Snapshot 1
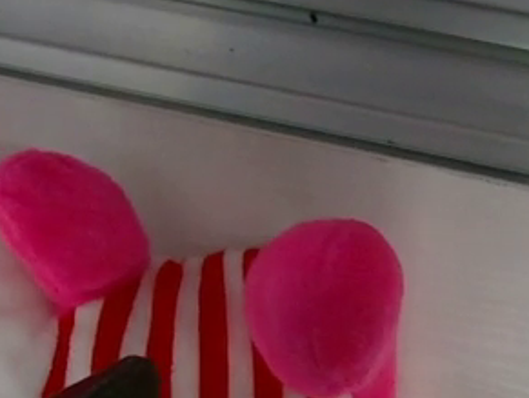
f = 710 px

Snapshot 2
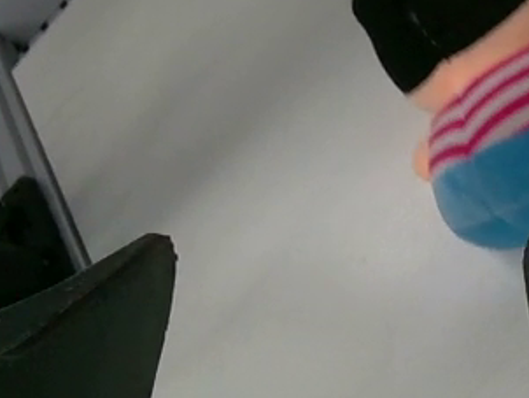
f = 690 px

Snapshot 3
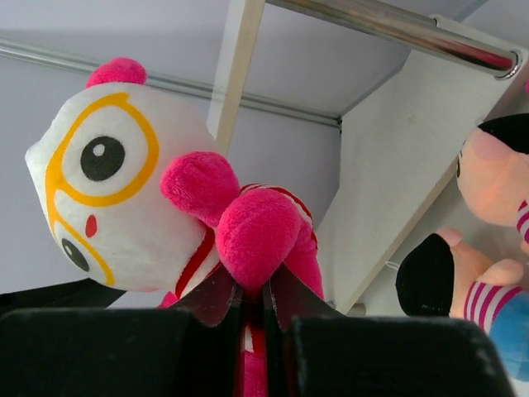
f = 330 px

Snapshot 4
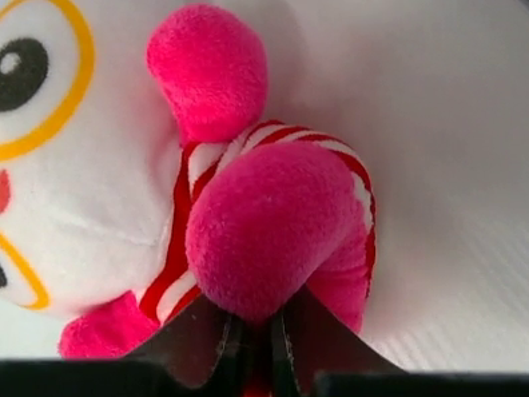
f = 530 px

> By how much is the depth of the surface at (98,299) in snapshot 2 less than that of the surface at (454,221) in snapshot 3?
34.1 centimeters.
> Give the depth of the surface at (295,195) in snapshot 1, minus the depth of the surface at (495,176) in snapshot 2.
-5.8 centimeters.
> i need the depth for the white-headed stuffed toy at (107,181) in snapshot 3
13.2 centimeters.
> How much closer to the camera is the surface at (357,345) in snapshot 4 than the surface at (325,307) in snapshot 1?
7.1 centimeters.
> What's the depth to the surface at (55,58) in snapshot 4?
14.1 centimeters.
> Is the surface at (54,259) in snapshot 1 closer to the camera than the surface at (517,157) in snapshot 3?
Yes.
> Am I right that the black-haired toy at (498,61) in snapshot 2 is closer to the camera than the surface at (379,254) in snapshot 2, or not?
Yes.
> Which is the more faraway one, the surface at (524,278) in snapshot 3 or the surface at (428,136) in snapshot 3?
The surface at (428,136) in snapshot 3.
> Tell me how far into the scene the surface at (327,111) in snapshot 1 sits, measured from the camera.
21.1 centimeters.
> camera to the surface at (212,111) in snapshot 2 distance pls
49.2 centimeters.
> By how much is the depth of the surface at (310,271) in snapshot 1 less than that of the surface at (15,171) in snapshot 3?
51.7 centimeters.
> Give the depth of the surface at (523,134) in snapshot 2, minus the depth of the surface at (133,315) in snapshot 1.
9.5 centimeters.
